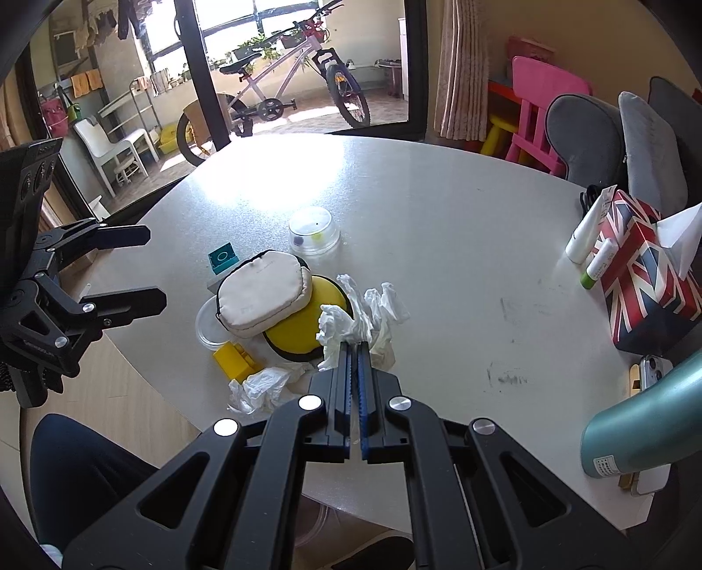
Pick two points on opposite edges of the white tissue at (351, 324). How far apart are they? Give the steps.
Actual size ≈ 3.5 cm
Opposite edges: (319, 320), (390, 331)
Size in the image = √((390 - 319)² + (331 - 320)²) = 72 px
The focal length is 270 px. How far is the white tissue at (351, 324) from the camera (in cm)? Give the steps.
Depth = focal length × actual size / size in the image = 270 × 3.5 / 72 = 13.1 cm
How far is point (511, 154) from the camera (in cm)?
93.7
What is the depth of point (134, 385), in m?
0.669
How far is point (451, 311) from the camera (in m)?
0.234
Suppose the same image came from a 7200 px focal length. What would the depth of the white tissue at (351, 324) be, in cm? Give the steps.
Depth = focal length × actual size / size in the image = 7200 × 3.5 / 72 = 350.0 cm
